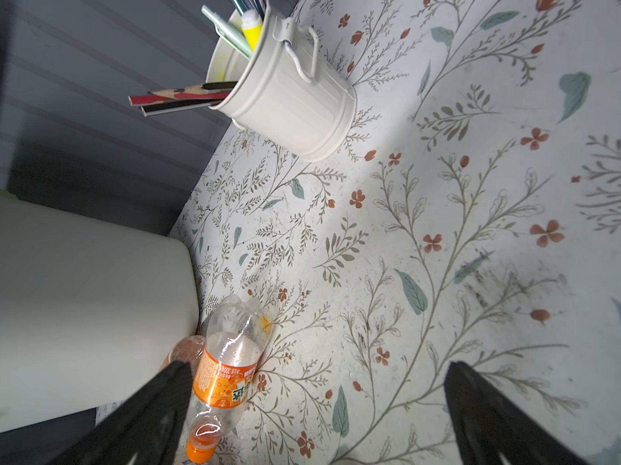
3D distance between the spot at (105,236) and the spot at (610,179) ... 50.8 cm
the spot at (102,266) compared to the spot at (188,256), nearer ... the spot at (102,266)
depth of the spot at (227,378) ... 25.1 cm
